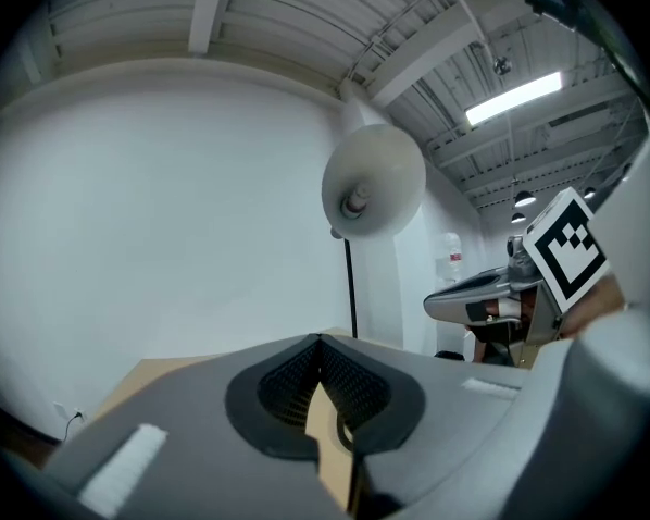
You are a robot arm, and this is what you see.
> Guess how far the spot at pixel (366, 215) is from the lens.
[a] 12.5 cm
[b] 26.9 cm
b
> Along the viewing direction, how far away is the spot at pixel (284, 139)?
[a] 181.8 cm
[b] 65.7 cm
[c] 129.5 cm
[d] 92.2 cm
d
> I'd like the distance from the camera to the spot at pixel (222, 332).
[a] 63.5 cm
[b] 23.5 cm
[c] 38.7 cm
a
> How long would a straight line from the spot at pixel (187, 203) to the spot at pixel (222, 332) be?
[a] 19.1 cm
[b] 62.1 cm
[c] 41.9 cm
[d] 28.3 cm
b
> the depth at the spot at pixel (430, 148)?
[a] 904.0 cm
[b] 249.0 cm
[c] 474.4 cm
b
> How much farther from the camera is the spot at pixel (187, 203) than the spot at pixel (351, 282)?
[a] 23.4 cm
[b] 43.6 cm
a
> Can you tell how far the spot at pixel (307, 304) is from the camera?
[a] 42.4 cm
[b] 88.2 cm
b
